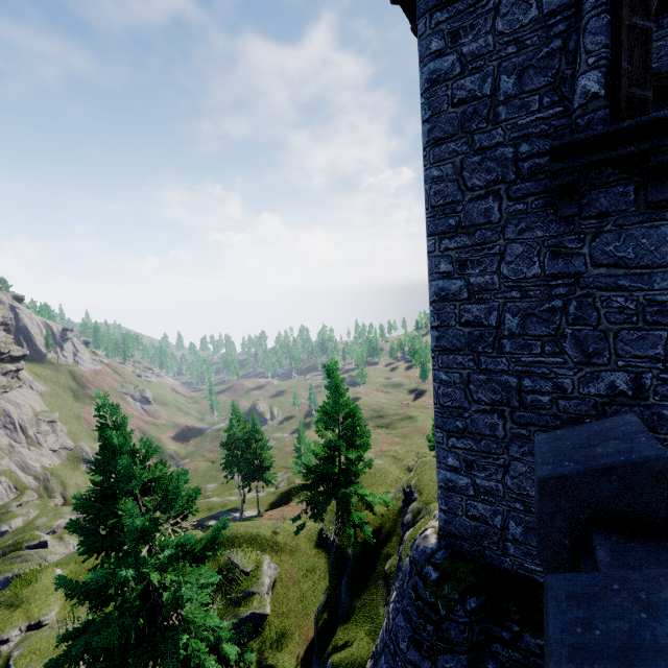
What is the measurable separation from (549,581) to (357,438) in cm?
1376

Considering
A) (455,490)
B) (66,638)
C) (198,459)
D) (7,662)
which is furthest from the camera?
(198,459)

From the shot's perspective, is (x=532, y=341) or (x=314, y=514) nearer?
(x=532, y=341)

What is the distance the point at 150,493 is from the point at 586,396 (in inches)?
487

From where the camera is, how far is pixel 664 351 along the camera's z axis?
610 centimetres

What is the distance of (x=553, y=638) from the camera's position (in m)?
2.31

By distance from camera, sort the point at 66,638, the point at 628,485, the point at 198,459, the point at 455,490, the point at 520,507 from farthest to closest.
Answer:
the point at 198,459, the point at 66,638, the point at 455,490, the point at 520,507, the point at 628,485

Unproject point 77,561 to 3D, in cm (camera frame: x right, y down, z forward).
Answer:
(-1498, 1328, 1953)

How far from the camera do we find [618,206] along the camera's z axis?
20.3 ft

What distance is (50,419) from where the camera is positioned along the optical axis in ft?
214

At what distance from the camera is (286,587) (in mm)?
18250

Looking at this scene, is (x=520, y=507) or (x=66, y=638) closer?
(x=520, y=507)

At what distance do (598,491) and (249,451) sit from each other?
140ft

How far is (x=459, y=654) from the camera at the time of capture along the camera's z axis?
820cm

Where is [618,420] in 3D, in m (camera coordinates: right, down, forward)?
(4.03, 1.22, 4.73)

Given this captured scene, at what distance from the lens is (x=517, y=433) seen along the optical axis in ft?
25.2

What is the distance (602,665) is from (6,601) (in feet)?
79.4

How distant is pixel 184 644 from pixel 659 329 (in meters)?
13.9

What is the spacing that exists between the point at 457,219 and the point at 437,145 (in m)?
1.80

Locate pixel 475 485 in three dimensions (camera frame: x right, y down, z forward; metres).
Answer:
(3.54, 3.80, 8.37)

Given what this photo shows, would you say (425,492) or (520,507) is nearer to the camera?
(520,507)

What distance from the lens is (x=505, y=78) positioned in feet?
22.7

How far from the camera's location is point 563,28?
6305 millimetres
